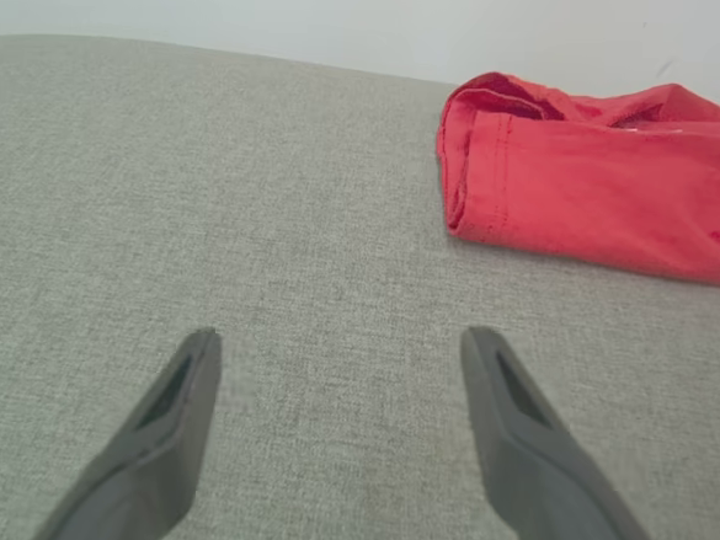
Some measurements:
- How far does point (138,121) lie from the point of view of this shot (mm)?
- About 320 millimeters
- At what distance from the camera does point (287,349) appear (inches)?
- About 7.9 inches
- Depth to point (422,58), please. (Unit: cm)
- About 59.7 centimeters
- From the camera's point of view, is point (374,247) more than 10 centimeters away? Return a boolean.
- True
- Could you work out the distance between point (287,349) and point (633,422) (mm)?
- About 116 millimeters
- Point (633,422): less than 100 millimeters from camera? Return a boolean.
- False
